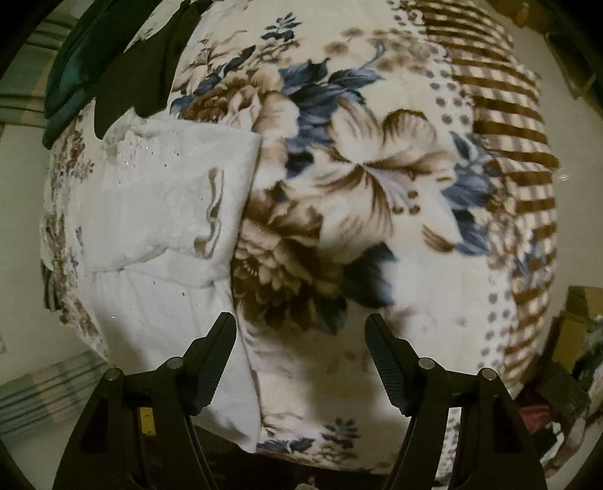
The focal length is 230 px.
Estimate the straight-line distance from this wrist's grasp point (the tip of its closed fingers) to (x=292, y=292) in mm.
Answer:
101

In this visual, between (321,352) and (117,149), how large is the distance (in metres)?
0.493

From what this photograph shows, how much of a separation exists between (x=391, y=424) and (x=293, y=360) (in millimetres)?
163

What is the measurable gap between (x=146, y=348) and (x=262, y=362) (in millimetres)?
255

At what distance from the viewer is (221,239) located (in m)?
0.239

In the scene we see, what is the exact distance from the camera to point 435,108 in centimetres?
16.1

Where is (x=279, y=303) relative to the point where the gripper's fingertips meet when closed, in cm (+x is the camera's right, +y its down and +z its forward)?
(-2.1, 1.3, 10.8)

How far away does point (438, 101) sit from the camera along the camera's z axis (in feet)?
0.520

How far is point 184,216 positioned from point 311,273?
0.167m

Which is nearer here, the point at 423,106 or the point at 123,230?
the point at 423,106

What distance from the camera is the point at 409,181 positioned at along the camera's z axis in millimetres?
182

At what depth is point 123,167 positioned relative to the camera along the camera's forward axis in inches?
12.08

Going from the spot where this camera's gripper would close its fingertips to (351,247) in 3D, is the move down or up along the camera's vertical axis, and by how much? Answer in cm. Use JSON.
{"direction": "up", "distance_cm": 4.4}

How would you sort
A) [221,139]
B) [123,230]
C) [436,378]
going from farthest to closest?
[123,230], [221,139], [436,378]

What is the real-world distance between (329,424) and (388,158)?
33.2cm

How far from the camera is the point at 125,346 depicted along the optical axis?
375 millimetres

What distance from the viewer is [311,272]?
0.221 meters

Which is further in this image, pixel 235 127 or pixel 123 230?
pixel 123 230

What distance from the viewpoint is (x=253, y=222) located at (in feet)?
0.781

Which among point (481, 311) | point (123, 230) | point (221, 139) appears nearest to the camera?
point (481, 311)

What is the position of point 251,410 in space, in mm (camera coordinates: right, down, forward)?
(-72, 238, 293)

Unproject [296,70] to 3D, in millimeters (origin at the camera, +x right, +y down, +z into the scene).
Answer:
(-2, -213, 203)

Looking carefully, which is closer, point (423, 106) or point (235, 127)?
point (423, 106)

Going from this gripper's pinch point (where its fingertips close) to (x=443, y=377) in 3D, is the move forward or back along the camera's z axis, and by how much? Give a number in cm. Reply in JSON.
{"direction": "back", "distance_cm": 6.8}

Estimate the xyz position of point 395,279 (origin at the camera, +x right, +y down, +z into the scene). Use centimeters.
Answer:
(8.6, 2.2, 19.4)

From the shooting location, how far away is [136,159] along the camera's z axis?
11.49 inches

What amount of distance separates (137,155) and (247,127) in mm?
222
